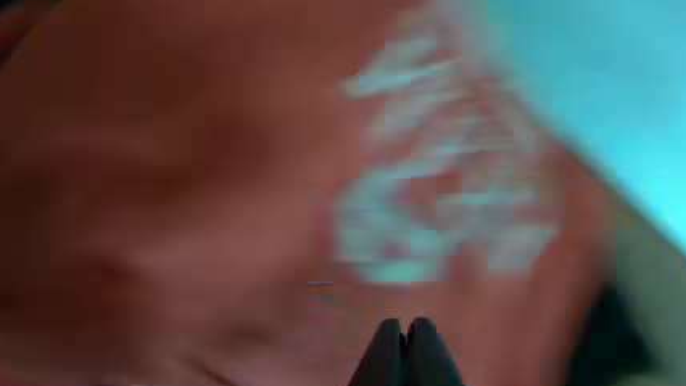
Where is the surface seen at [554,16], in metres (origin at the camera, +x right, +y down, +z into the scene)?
(0.121, -0.101, 0.280)

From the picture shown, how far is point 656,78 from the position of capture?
0.283 meters

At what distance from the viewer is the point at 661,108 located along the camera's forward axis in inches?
11.88

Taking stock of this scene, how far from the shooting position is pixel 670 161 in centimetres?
33.8

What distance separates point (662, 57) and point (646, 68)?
0.013m

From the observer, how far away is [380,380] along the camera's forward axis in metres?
0.072

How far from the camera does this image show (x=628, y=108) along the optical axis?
0.315m

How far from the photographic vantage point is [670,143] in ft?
1.064

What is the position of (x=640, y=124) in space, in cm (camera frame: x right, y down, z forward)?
(19.7, -4.5, 32.1)

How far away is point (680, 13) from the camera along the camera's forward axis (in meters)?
0.240

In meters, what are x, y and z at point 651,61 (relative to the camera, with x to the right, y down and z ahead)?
(0.177, -0.075, 0.275)

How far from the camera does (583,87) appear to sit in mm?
317

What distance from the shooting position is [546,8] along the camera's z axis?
0.277 meters

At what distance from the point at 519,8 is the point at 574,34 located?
0.117 ft
